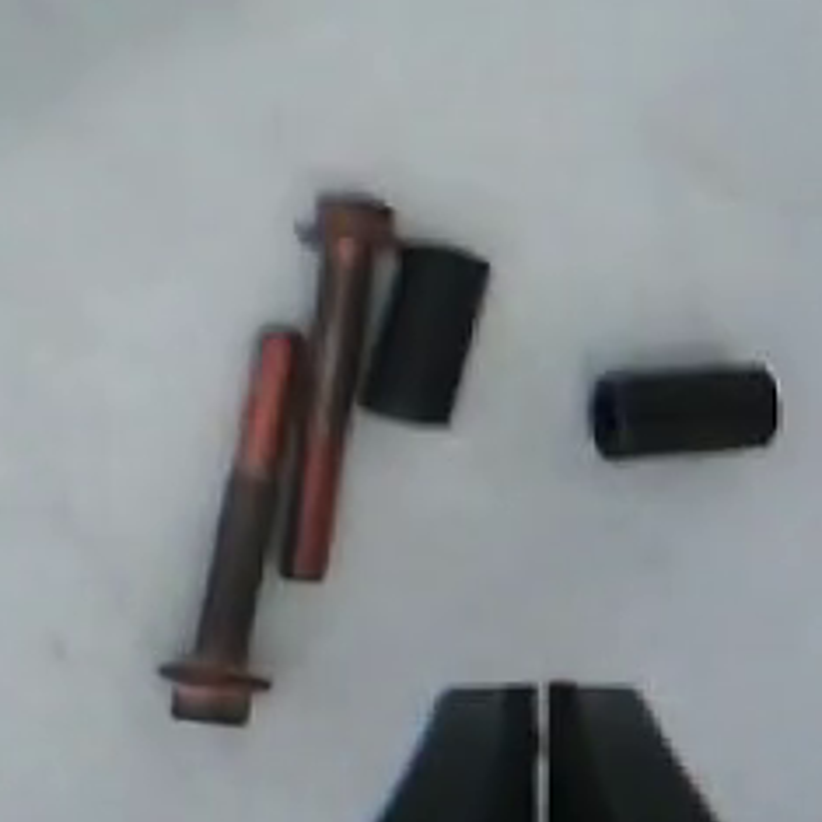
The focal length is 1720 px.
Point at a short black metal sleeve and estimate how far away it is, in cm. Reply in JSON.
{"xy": [431, 316], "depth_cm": 31.5}
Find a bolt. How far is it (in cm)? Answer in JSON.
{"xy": [215, 676], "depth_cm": 29.7}
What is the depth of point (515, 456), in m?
0.335
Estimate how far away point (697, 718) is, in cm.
34.2
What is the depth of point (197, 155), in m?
0.320
